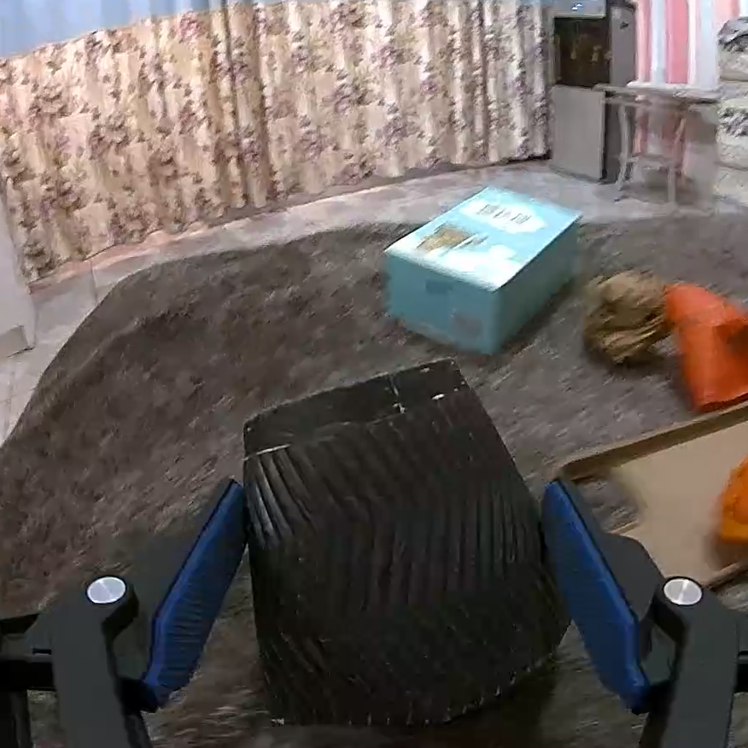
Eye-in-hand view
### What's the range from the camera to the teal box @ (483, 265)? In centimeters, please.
26.9 cm

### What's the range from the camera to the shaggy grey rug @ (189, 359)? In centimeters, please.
28.5 cm

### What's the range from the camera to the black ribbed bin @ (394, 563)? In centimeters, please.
10.0 cm

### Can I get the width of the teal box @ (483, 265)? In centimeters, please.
8.3 cm

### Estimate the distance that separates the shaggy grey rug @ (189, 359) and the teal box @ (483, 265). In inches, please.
6.7 in

